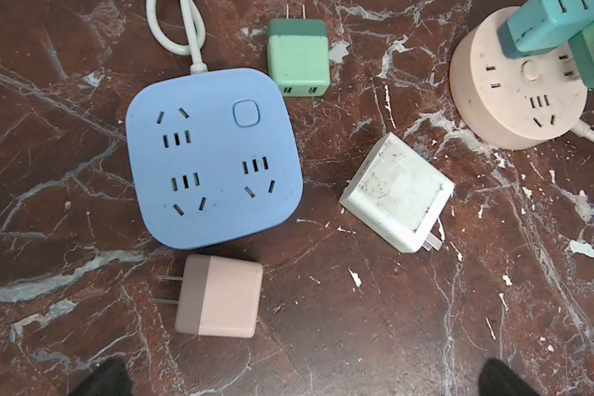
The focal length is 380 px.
[request] Along the image's horizontal, which way should someone push the white plug seen at (397, 192) to move it toward the pink plug seen at (218, 297), left or right?
[reply] left
[request] Which side of the white plug seen at (397, 192) needs a block so the blue square power strip can't slide sideways into it, left or right, from the camera's view?
[reply] left
